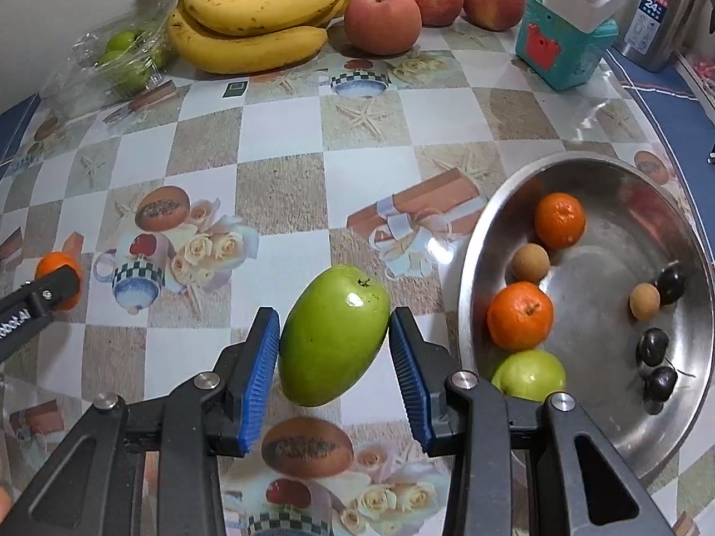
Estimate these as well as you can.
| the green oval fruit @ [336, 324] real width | 34 mm. |
